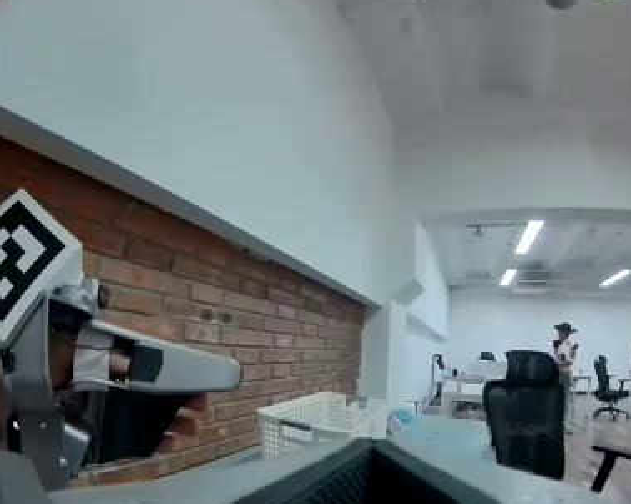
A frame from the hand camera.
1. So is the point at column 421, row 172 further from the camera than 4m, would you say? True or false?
false
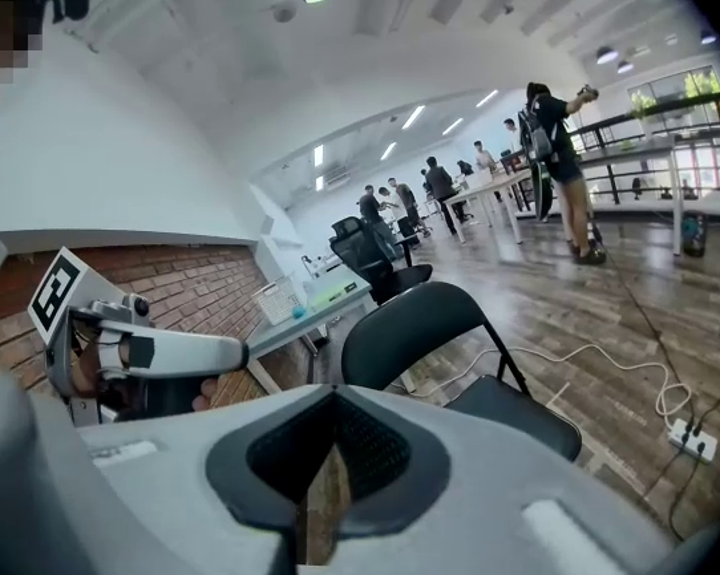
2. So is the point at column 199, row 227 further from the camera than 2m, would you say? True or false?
false
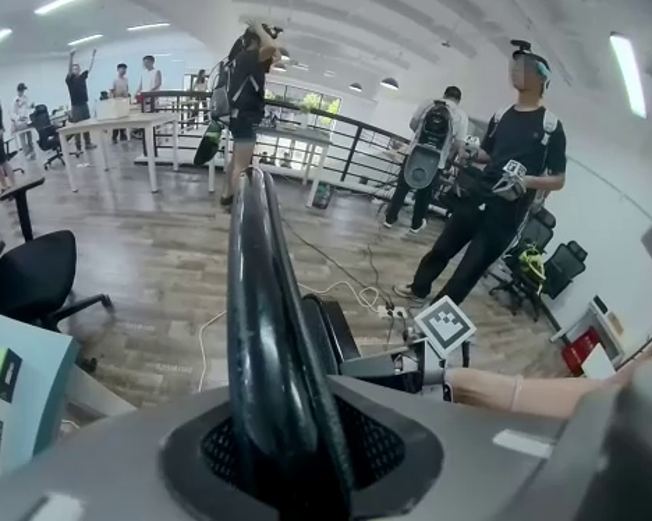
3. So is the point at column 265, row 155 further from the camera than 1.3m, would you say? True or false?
true
